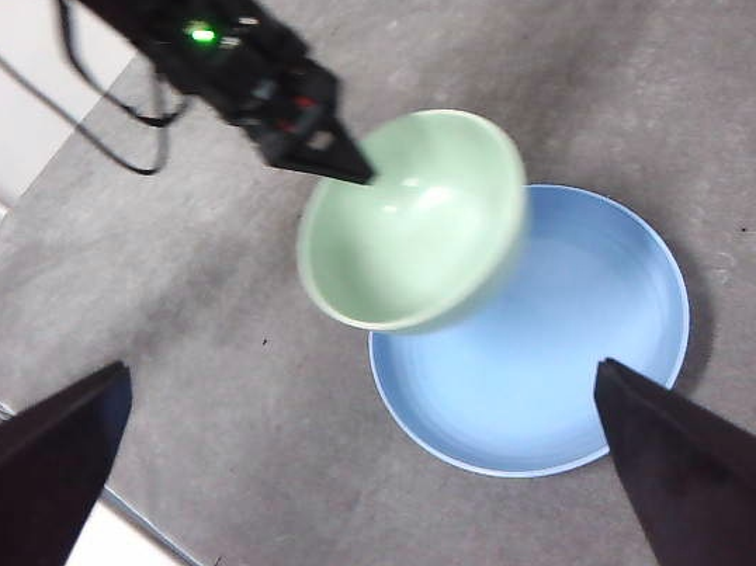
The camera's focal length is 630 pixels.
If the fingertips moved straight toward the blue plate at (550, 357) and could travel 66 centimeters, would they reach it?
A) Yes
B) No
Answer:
A
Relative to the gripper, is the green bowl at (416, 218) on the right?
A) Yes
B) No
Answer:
A
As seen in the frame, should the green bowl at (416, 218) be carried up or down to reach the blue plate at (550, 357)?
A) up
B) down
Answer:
B
